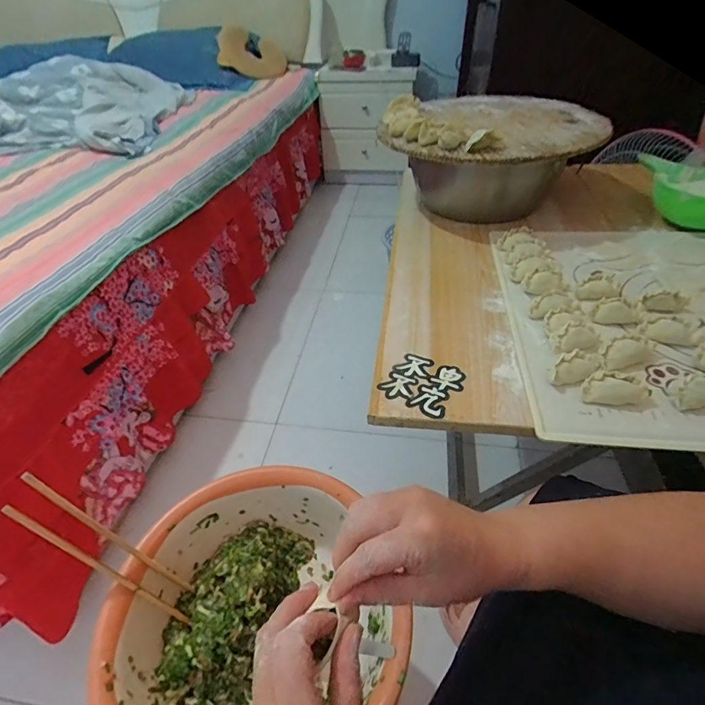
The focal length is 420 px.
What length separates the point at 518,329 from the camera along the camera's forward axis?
494 mm

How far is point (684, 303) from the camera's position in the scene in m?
0.49

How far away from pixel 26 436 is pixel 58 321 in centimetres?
18.8

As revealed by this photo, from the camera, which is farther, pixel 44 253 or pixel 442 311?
pixel 44 253

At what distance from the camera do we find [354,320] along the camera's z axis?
53.80 inches

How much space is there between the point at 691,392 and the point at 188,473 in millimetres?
976

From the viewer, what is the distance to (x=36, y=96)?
138.4 centimetres

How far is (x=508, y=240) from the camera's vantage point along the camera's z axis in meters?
0.62

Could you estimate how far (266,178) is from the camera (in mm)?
1485

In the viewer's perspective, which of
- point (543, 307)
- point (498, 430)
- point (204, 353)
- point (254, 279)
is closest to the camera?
point (498, 430)

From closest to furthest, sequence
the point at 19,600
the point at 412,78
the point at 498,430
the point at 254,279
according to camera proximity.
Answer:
the point at 498,430 → the point at 19,600 → the point at 254,279 → the point at 412,78

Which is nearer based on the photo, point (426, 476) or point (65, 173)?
point (426, 476)

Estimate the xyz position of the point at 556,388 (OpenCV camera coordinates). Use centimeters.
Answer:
(20.5, 3.7, 42.1)

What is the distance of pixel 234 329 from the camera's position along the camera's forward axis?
1268 mm

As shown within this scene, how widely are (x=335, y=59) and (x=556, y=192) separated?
6.342 ft

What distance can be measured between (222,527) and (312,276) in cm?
126.8

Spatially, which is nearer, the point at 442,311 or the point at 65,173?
the point at 442,311

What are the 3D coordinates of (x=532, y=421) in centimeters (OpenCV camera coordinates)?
(16.9, 6.5, 39.2)

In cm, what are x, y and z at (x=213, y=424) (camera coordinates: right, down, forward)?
(-36.8, 19.1, 110.3)

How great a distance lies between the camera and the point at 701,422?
0.39m

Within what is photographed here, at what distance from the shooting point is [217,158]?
118.6cm

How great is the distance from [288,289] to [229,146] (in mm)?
503

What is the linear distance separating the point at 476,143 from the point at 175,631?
0.72m
